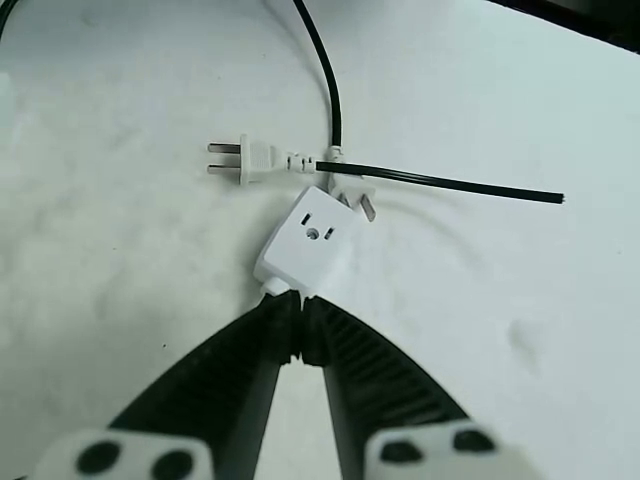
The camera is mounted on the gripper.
**Quick one: depth of the loose plug at (x=252, y=161)? [cm] Tell me briefly.**
Estimated at 23 centimeters.

**Pick the nearer of the table at (x=121, y=260) and point (x=408, y=464). Tell me briefly.**
Point (x=408, y=464).

**From where this photo was taken, how far away is the socket at (x=312, y=233)? [cm] Answer in a sentence.**
The socket at (x=312, y=233) sits about 22 centimeters away.

**From this vantage point, how far off is point (x=199, y=282)? [cm] Answer in a sentence.**
The depth is 22 centimeters.

**What's the z-distance of point (x=598, y=174) from the camera? [cm] Tell me briefly.**
34 centimeters.

**I want to know how far point (x=62, y=298) is from the camera. [cm] Tell me briefly.**
Depth: 19 centimeters.

